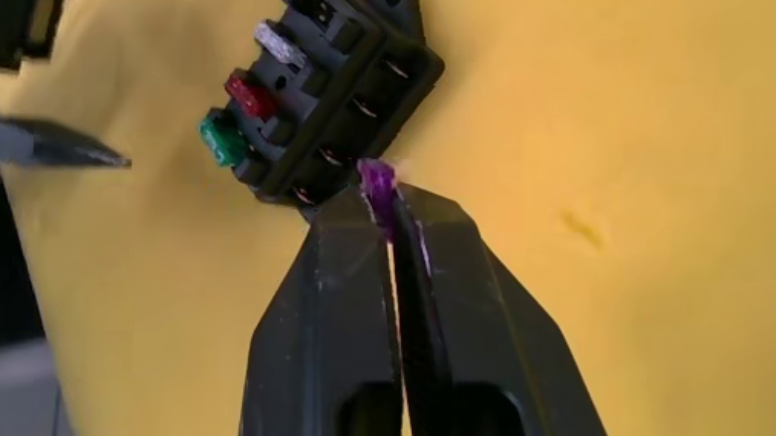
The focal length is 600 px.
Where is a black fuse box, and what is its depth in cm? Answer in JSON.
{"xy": [346, 68], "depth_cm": 16.6}
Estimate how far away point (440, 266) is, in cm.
7.1
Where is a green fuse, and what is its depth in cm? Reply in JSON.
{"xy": [224, 139], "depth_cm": 18.7}
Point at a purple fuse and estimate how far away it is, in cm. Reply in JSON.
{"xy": [377, 173], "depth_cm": 9.6}
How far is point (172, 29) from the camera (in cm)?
27.6
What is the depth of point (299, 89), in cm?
16.9
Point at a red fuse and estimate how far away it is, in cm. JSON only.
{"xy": [257, 104], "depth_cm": 17.9}
